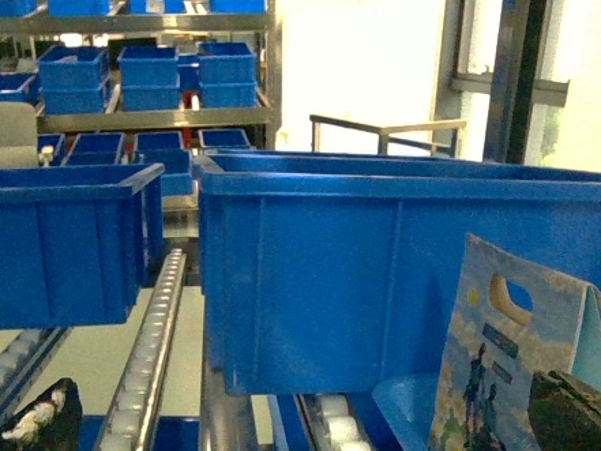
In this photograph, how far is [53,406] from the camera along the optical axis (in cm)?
8.3

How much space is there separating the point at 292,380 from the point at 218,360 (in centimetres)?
6.1

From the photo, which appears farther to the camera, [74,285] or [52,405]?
[74,285]

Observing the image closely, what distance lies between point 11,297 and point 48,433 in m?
0.62

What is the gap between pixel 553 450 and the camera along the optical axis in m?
0.10

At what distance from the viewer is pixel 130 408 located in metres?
0.46

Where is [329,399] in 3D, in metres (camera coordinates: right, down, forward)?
(0.024, 0.147, 0.455)

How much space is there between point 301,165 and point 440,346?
1.186 ft

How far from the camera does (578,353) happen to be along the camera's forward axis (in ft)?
0.80

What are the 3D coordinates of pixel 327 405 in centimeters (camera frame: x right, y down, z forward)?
(2.2, 15.0, 44.9)

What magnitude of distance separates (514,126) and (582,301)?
0.74 meters

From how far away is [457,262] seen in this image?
0.42 metres

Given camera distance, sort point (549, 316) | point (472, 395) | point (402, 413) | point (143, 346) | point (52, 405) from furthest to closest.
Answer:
point (143, 346) → point (402, 413) → point (472, 395) → point (549, 316) → point (52, 405)

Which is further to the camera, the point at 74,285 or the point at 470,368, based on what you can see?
the point at 74,285

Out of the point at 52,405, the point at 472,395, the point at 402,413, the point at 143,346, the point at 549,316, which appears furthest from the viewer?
the point at 143,346

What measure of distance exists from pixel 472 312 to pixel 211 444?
19.6cm

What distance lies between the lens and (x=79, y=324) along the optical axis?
642mm

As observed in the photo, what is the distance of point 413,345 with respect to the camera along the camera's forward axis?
0.43 metres

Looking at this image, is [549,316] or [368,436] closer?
[549,316]

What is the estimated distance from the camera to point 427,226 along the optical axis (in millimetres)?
411

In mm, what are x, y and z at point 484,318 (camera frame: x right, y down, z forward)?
(105, 54, 320)

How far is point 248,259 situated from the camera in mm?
391

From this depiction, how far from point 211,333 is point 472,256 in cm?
20.4
